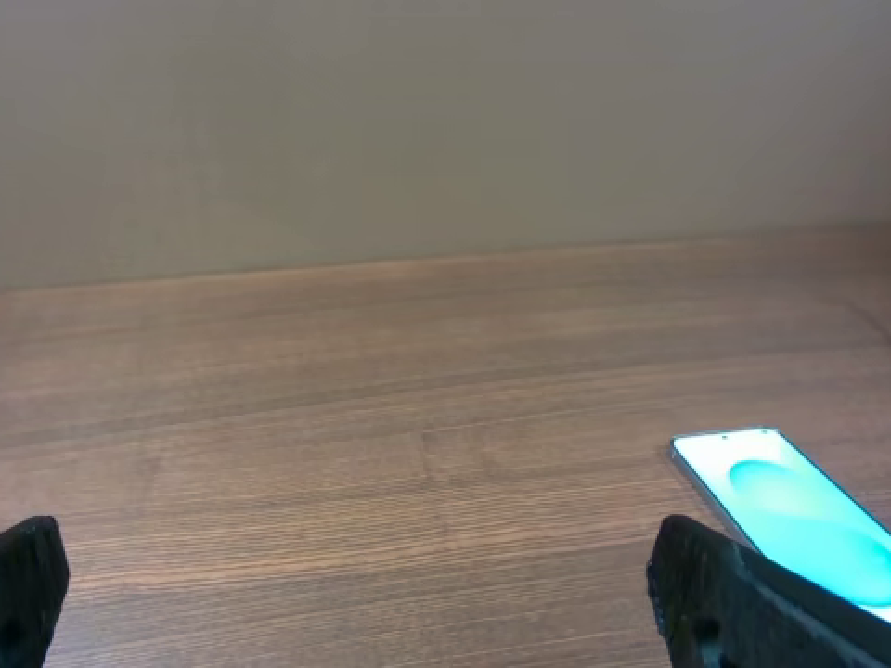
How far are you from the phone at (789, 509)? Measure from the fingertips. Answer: 31.5 cm
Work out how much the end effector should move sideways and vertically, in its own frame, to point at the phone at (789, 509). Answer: right 22.2 cm, down 14.5 cm
